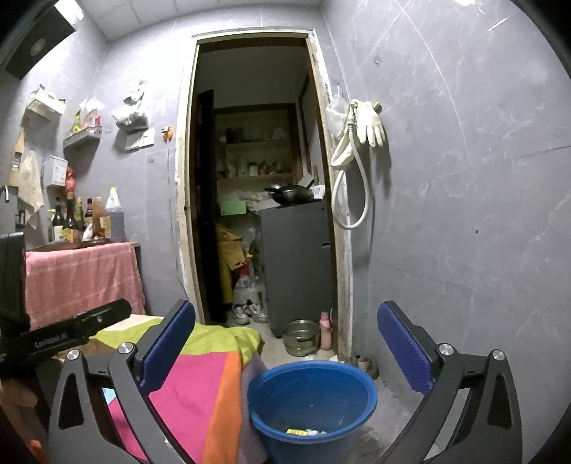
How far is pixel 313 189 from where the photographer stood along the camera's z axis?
1650mm

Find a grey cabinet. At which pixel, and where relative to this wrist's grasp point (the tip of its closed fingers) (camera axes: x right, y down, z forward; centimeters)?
[298, 264], offset (9.2, 12.7, 119.7)

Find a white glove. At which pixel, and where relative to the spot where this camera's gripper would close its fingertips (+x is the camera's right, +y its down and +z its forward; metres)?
[371,121], offset (0.320, -0.457, 0.541)

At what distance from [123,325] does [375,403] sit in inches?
25.40

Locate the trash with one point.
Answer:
(305, 432)

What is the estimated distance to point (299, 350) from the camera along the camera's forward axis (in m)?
1.108

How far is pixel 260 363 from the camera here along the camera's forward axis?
1.536 feet

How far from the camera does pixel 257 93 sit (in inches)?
73.97

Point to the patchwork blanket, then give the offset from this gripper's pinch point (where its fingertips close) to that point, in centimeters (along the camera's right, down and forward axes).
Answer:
(200, 389), offset (-13.6, 21.1, 14.6)

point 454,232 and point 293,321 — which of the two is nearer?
point 454,232

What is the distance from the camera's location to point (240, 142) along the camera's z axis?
2119 mm

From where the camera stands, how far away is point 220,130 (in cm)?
210.8

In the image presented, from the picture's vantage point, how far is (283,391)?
1.490ft

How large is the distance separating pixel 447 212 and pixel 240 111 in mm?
2268

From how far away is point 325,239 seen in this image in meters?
1.352

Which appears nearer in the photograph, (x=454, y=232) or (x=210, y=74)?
(x=454, y=232)

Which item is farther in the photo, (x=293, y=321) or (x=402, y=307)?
(x=293, y=321)

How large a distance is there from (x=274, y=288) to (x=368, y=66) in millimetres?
1286

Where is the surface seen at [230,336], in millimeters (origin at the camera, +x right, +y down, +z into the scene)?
(-112, 212, 428)

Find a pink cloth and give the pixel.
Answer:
[82,282]

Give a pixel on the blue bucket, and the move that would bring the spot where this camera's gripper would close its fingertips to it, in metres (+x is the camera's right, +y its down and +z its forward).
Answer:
(312, 400), offset (0.078, 0.398, 0.336)

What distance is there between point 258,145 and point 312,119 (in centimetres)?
67.1

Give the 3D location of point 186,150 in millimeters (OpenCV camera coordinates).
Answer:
(-452, -405, 895)
